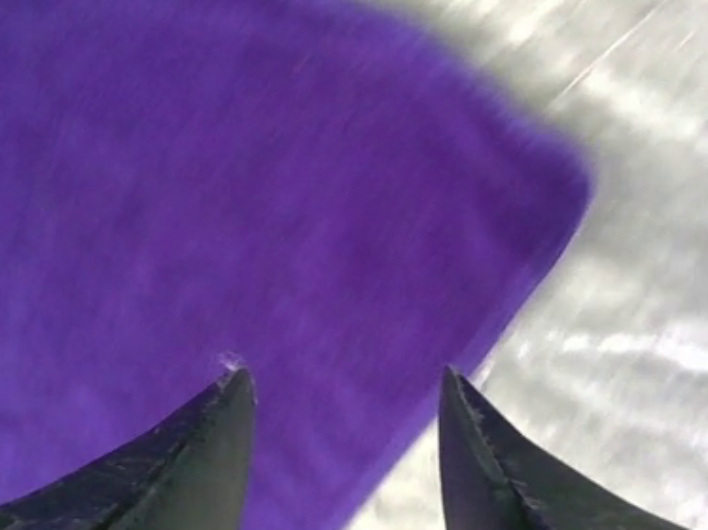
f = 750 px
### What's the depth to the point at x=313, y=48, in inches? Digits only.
7.8

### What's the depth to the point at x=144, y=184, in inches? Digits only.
9.1

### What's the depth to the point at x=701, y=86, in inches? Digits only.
7.2

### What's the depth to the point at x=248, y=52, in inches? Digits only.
8.0

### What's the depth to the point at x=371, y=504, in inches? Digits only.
11.0

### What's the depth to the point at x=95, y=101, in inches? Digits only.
8.7

